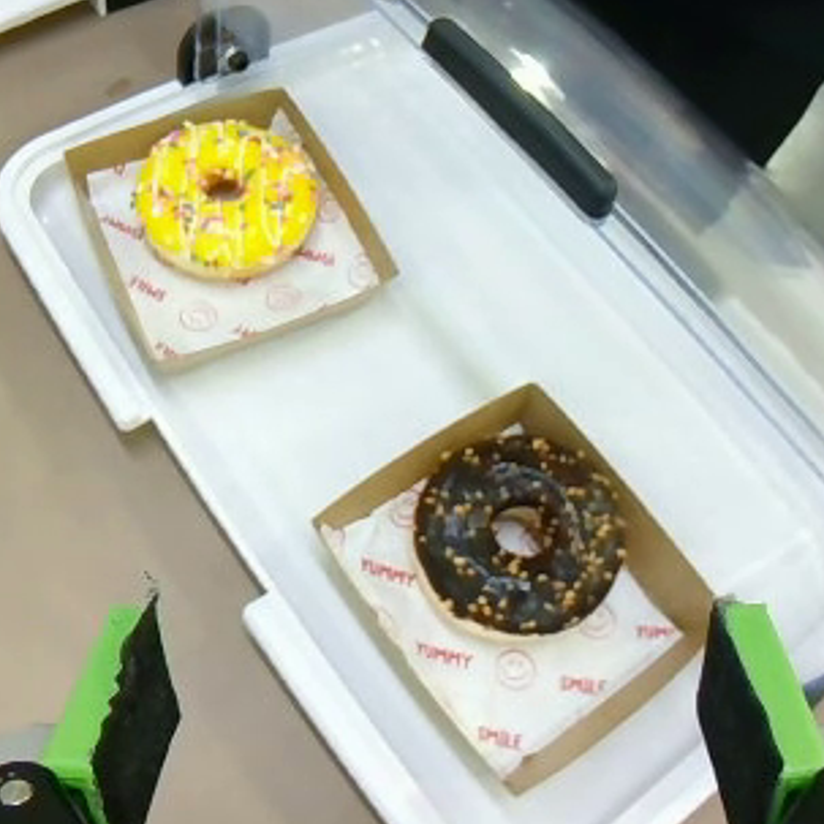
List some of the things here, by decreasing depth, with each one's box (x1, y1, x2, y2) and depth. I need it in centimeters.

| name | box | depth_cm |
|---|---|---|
| brown cardboard box | [65, 87, 397, 373] | 50.9 |
| yellow donut | [136, 120, 321, 280] | 49.2 |
| brown cardboard box | [313, 383, 715, 794] | 42.9 |
| chocolate donut | [416, 435, 625, 636] | 42.5 |

